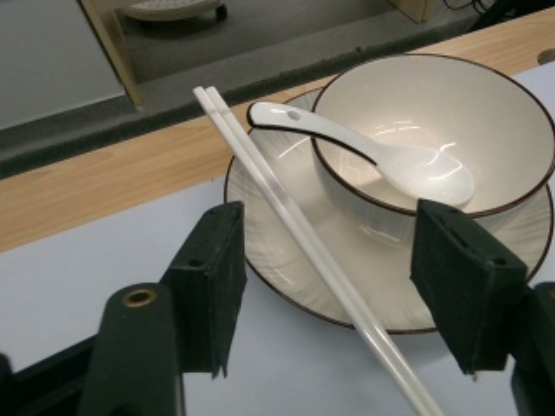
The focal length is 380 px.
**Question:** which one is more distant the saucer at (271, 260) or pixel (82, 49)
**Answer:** pixel (82, 49)

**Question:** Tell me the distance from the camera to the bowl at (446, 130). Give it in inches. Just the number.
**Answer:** 8.4

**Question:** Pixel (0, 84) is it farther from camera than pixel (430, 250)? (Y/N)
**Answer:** Y

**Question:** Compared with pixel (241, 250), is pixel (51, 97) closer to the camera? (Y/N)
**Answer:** N

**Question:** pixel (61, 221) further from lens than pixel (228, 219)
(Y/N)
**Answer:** Y

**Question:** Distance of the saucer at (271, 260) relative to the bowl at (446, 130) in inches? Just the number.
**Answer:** 4.9

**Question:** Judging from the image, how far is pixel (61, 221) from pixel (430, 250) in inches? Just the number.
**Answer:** 10.8

